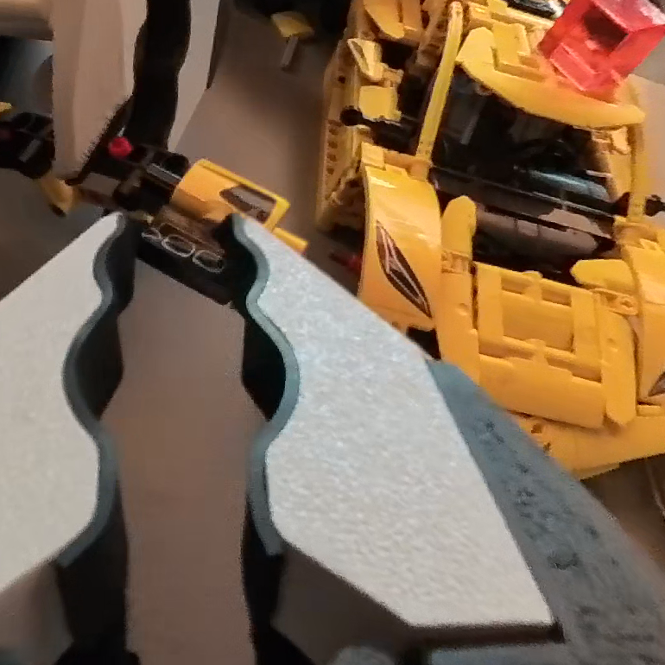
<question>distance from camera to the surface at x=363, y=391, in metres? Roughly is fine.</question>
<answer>Depth: 0.09m.</answer>
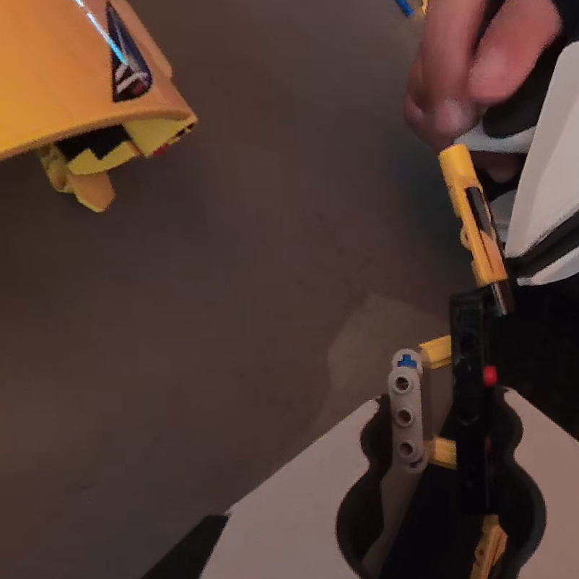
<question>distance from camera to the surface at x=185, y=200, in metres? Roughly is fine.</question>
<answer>Depth: 0.20m.</answer>
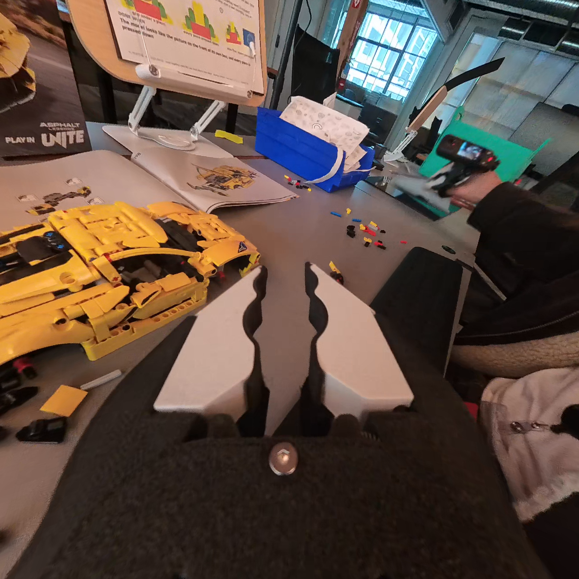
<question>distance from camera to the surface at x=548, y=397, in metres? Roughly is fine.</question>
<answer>Depth: 0.24m.</answer>
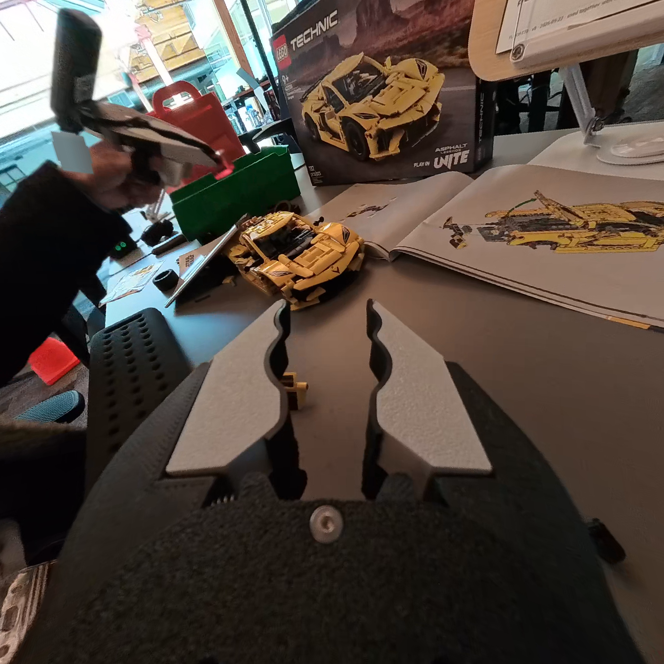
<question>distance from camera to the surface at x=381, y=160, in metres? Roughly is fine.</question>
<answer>Depth: 0.52m.</answer>
